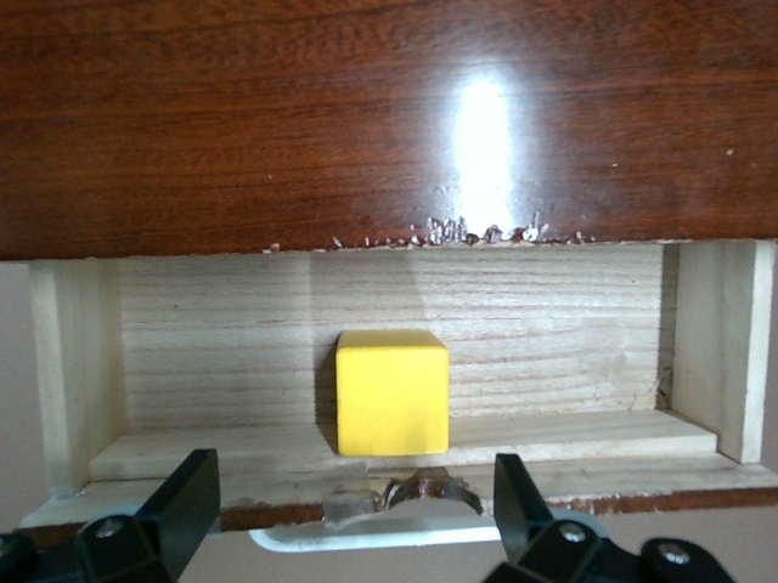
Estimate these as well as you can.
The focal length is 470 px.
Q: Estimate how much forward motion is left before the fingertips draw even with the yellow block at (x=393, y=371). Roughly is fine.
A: 5 centimeters
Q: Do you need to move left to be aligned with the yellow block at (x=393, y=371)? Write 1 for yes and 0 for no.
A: 0
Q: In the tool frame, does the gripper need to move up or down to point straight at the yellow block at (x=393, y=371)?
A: up
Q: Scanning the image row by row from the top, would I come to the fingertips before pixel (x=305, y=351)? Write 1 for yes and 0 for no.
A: 0
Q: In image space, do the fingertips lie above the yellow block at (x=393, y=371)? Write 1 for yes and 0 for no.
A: 0
